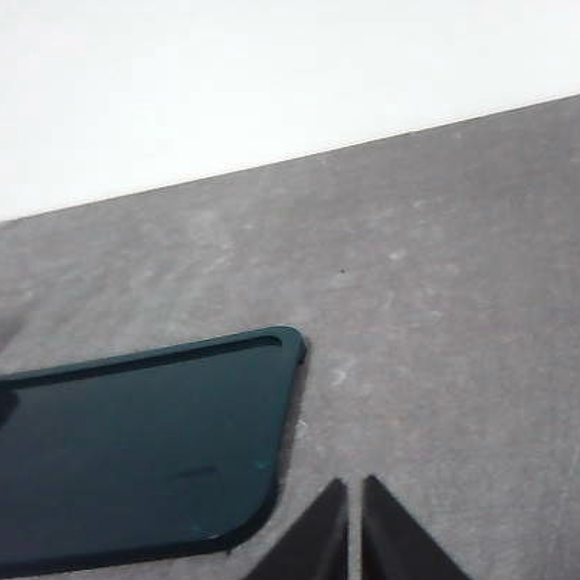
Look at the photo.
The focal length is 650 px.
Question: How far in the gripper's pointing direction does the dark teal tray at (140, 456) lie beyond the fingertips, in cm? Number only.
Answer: 18.8

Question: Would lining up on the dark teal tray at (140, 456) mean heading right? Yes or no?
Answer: No

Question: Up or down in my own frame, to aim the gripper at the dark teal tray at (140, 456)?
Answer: down

